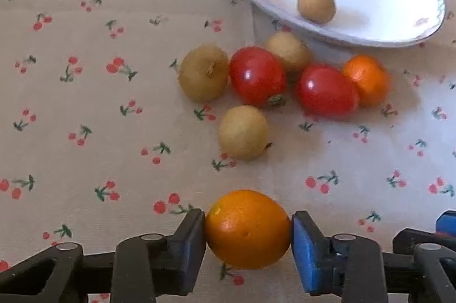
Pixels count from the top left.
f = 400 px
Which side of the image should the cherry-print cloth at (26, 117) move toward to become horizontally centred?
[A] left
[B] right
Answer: [B]
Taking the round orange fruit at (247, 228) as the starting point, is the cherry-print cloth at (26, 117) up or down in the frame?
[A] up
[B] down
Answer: [A]
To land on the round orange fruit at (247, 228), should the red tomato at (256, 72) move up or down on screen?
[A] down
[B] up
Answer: [A]
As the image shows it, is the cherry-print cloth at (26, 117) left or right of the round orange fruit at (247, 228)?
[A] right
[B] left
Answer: [B]
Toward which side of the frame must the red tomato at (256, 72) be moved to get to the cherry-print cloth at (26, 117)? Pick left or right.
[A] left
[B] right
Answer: [A]
